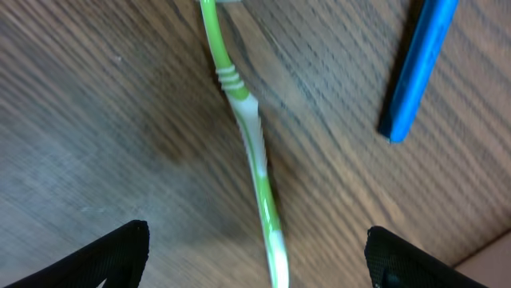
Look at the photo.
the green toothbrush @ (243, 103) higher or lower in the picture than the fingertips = higher
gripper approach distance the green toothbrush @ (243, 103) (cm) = 4.1
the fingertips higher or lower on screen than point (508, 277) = higher
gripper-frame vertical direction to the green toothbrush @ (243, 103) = up
